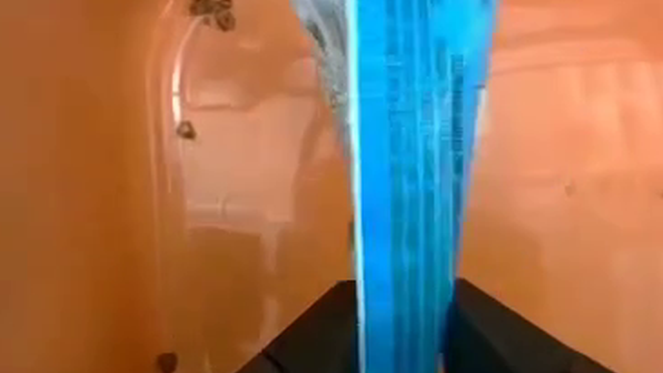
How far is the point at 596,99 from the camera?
16.1cm

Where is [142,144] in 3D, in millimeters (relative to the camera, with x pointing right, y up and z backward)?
(-49, 11, -155)

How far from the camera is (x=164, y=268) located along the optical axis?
0.512ft

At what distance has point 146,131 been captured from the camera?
15.6cm

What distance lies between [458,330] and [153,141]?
0.102 m

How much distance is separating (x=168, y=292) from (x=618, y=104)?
0.436 feet

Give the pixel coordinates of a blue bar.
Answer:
(398,146)

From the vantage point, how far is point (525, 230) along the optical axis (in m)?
0.158

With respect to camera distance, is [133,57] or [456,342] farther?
[133,57]

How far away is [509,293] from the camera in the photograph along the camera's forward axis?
158 mm

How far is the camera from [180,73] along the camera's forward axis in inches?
6.28

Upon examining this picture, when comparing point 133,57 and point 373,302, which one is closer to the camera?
point 373,302

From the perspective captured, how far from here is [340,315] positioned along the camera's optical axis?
0.284 feet

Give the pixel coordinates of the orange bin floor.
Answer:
(638,162)

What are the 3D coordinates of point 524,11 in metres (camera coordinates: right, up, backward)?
(0.053, 0.048, -0.162)

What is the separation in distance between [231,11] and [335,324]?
10.6 centimetres

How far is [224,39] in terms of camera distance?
6.32 inches

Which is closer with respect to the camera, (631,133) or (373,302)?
(373,302)

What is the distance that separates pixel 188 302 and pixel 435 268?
0.090 m
